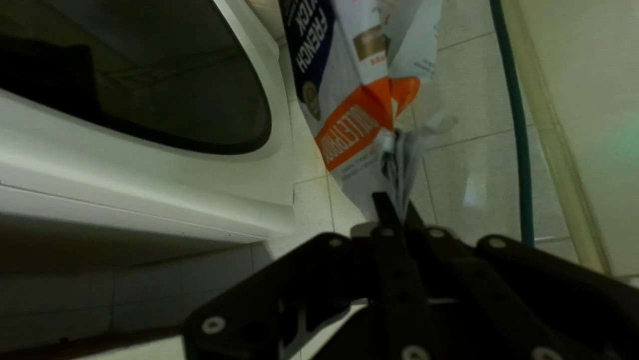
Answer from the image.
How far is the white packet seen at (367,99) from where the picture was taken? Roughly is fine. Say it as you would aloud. One hundred forty-three millimetres
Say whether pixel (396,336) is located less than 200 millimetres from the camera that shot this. Yes
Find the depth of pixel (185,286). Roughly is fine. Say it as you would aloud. Four hundred fifty-five millimetres
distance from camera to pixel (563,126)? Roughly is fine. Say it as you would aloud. Three hundred thirty-two millimetres
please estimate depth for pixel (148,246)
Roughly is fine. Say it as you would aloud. Three hundred thirty-eight millimetres
